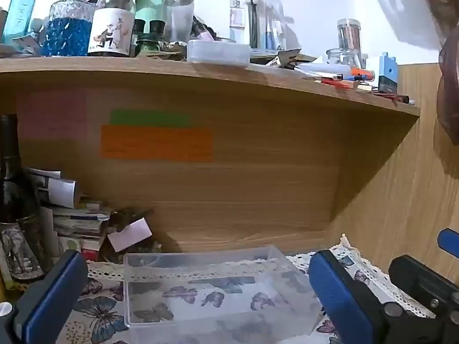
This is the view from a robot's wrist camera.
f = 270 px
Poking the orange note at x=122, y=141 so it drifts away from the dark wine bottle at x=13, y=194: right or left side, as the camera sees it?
left

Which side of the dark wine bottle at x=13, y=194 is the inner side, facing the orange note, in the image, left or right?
right

